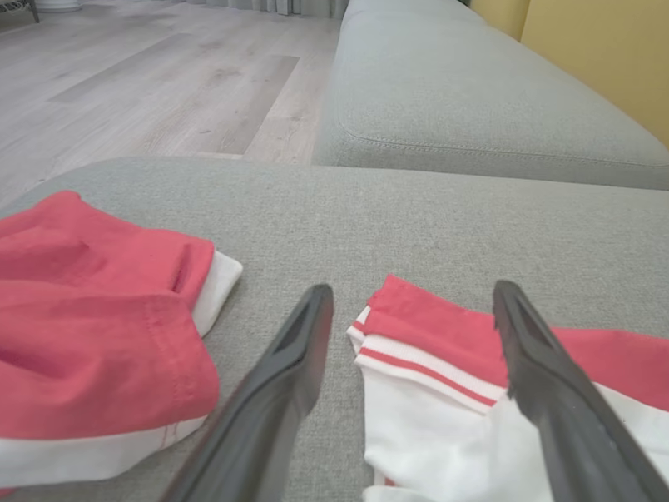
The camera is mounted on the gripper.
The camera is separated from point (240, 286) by 240mm.
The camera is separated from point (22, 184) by 1073mm.
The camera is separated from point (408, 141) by 535mm.
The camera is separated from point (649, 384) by 163mm.
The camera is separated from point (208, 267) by 221mm.
